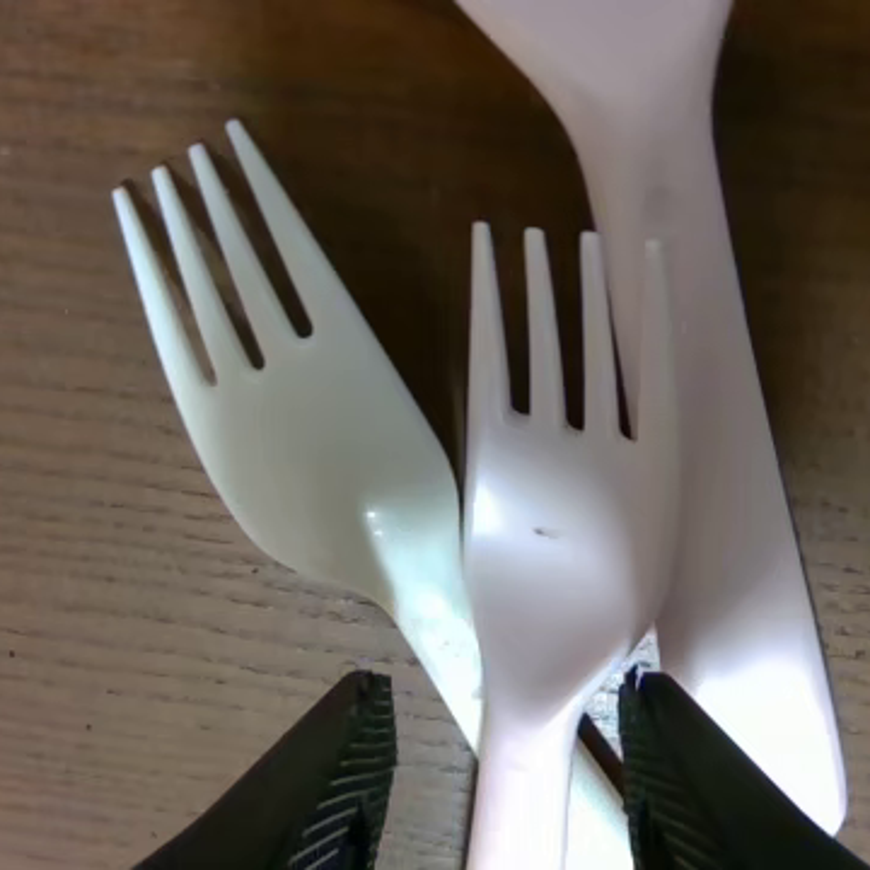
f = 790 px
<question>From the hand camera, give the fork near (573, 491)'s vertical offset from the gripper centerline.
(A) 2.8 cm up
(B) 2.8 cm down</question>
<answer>A</answer>
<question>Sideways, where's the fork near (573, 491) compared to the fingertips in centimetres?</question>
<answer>1.0 cm right.</answer>
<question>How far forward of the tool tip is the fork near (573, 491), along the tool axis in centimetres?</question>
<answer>0.5 cm.</answer>
